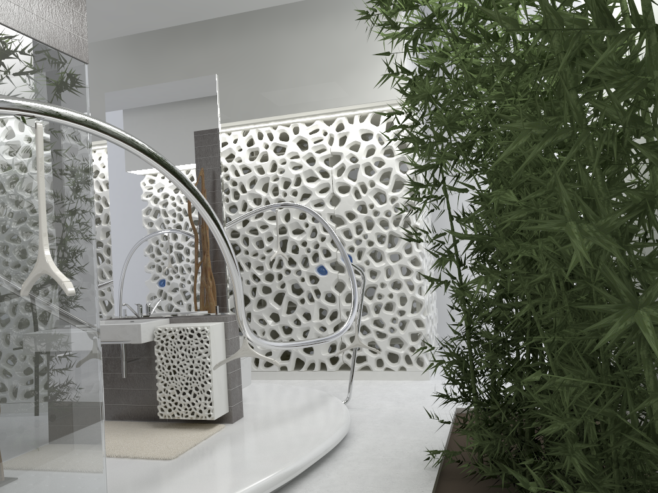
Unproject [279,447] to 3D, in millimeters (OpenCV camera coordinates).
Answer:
(-332, 1360, 3847)

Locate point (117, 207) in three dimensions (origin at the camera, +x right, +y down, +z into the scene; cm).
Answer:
(-185, -34, 499)

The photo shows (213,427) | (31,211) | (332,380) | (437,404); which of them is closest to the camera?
(31,211)

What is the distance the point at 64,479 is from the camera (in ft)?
9.14

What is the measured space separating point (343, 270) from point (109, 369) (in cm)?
330

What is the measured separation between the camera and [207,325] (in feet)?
14.3

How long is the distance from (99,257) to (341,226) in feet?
13.8

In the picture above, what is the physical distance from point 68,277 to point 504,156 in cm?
249

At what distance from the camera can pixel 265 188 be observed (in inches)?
299

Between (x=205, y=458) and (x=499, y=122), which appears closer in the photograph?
(x=499, y=122)

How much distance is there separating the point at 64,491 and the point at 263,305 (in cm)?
456

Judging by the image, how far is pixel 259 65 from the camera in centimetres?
663

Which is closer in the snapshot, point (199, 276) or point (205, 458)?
point (205, 458)

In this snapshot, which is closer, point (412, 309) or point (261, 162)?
point (261, 162)

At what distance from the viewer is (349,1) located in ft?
20.8

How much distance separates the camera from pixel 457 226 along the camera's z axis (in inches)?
337

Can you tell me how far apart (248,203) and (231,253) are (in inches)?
170

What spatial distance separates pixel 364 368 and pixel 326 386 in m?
0.60

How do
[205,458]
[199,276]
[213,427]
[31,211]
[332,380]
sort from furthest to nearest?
[332,380], [199,276], [213,427], [205,458], [31,211]

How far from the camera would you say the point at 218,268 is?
470 centimetres

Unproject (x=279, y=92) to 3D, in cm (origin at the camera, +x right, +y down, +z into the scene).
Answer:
(-57, -177, 655)

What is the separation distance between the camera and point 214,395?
4.32 meters

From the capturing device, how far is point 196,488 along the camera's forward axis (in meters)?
3.20
